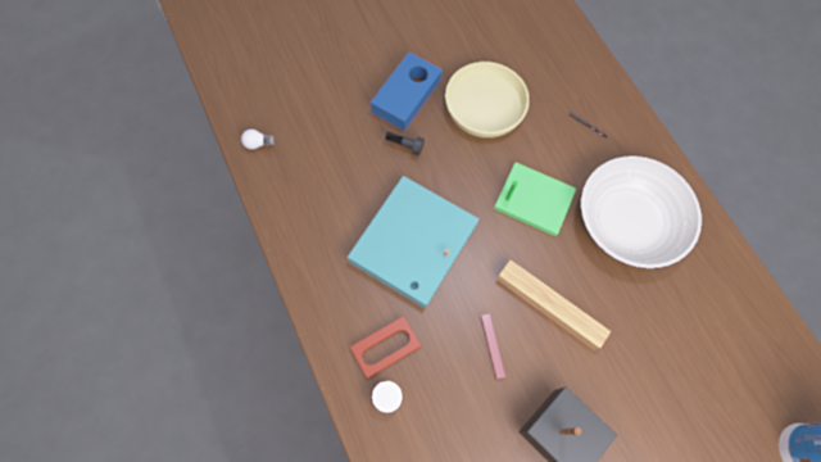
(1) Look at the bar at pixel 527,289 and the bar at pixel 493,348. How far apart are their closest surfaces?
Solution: 4.0 cm
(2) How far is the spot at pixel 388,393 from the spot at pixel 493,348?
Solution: 12.6 cm
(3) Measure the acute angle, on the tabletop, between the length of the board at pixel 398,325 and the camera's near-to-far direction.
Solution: 55°
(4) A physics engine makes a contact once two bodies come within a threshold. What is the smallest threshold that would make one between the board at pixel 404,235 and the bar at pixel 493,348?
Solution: 5.8 cm
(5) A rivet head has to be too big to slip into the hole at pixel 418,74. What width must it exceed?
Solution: 2.5 cm
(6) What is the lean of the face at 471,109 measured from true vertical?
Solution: 90°
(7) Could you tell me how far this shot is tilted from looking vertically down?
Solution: 20°
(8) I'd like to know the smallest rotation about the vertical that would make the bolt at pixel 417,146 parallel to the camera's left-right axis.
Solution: 20°
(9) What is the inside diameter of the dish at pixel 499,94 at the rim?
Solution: 10.1 cm
